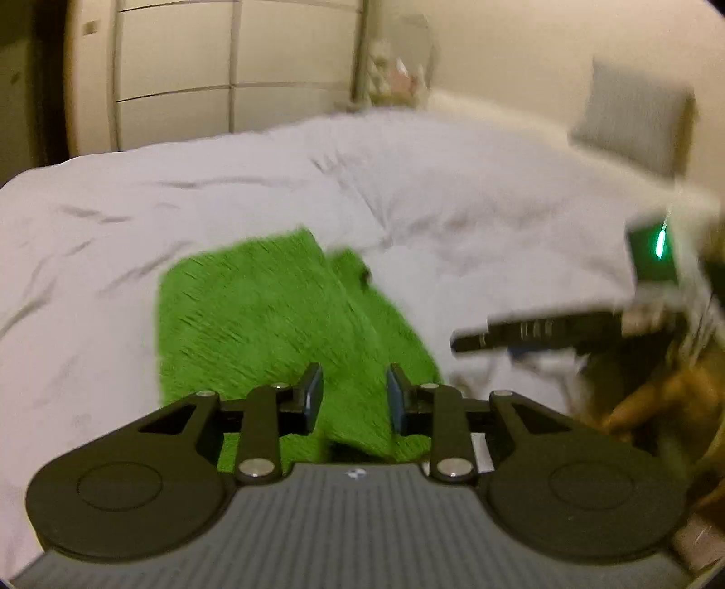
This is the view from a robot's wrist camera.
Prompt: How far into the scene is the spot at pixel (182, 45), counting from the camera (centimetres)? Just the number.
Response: 138.2

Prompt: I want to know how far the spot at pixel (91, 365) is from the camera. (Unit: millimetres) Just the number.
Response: 245

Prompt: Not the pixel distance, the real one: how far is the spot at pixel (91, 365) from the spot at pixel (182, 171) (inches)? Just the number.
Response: 24.8

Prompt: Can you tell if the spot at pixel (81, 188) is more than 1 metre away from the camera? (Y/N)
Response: N

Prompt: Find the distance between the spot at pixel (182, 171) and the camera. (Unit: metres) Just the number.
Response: 0.724

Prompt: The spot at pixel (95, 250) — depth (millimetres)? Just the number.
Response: 420

